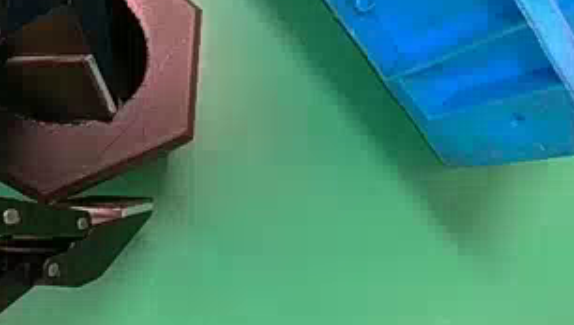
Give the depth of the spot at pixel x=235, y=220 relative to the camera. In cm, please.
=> 20
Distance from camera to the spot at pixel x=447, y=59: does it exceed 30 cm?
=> Nope.
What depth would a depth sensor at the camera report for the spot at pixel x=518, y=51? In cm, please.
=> 18
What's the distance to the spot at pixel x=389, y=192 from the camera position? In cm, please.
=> 25
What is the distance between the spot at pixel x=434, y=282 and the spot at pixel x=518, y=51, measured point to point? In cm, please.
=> 15
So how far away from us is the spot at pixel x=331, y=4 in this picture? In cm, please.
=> 22
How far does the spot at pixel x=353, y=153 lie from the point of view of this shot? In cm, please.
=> 24
